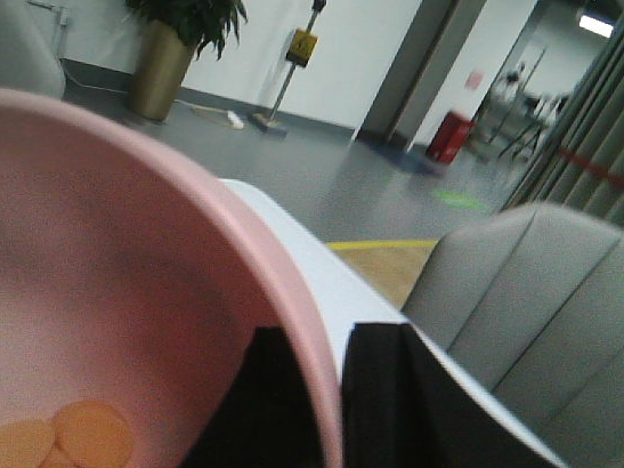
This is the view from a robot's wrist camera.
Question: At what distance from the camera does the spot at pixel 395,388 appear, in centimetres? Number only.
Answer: 9.0

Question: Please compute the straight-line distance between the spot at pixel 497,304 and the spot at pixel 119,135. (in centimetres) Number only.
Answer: 107.0

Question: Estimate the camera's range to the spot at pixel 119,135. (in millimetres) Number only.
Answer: 101

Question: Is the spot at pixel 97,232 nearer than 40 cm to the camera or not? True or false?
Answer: True

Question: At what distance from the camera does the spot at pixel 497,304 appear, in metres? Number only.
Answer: 1.085

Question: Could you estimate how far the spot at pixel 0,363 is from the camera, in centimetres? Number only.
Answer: 15.6

